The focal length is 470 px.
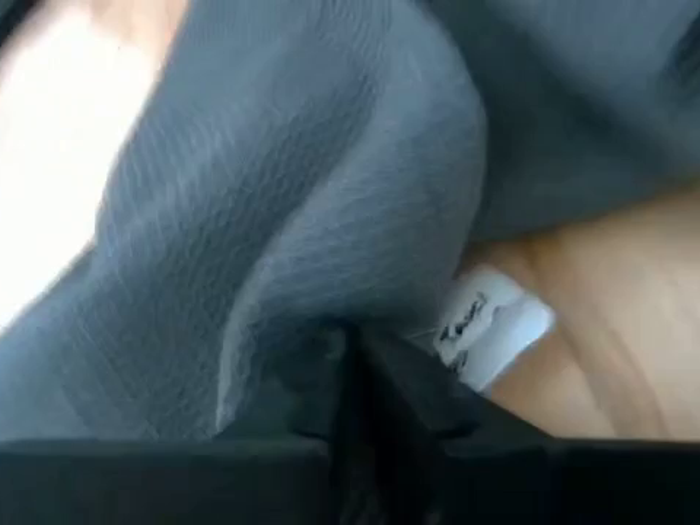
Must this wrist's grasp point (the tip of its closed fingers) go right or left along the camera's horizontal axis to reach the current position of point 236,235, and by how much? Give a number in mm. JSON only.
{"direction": "left", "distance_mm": 29}

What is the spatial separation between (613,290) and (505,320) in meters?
0.03

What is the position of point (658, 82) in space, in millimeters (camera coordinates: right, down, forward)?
(65, -38, 106)

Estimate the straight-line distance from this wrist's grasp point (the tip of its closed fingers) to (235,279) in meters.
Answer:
0.04

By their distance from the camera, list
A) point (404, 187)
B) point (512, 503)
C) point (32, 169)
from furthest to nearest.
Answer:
point (32, 169) → point (404, 187) → point (512, 503)

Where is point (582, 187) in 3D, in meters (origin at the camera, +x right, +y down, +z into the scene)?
(0.057, -0.019, 0.122)

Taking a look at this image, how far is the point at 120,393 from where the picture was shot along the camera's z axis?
123mm

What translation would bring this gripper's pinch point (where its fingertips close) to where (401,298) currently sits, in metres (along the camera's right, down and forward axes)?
(0.011, -0.013, -0.007)

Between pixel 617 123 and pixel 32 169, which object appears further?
pixel 32 169

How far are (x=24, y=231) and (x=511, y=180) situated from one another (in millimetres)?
310

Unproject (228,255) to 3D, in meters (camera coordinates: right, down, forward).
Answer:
(-0.032, -0.002, 0.119)

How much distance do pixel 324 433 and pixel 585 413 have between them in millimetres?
78

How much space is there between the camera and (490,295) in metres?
0.13

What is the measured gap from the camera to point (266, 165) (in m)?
0.12

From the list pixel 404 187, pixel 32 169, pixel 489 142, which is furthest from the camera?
pixel 32 169

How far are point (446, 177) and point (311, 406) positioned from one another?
60 millimetres

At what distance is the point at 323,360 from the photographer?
83 mm

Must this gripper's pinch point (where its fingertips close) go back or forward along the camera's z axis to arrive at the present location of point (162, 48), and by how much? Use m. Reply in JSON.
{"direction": "forward", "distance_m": 0.160}

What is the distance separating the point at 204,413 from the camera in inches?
4.97

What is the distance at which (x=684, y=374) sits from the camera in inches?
4.14

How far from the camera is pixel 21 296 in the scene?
27.0cm

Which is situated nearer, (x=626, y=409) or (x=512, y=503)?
(x=512, y=503)

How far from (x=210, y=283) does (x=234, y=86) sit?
2.32 inches

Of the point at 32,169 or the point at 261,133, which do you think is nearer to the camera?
the point at 261,133

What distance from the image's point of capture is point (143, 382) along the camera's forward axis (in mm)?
124

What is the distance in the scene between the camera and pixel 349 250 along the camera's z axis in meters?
0.10

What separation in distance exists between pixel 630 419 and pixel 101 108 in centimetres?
31.5
